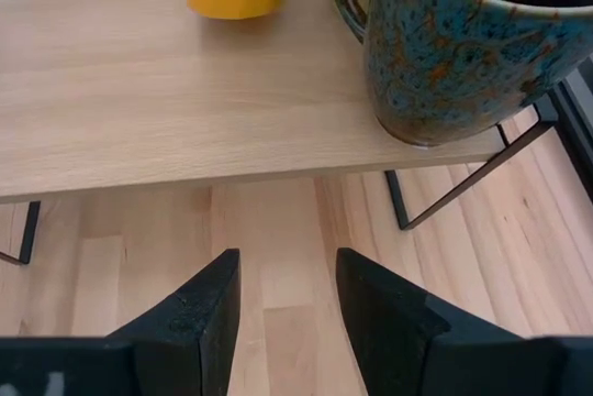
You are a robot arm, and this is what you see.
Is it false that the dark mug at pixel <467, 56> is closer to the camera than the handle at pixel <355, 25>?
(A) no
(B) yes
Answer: (A)
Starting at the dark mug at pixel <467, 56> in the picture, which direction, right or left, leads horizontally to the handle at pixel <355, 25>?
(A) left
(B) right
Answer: (A)
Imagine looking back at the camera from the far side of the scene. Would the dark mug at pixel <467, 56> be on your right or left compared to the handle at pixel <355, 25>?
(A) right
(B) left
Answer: (B)
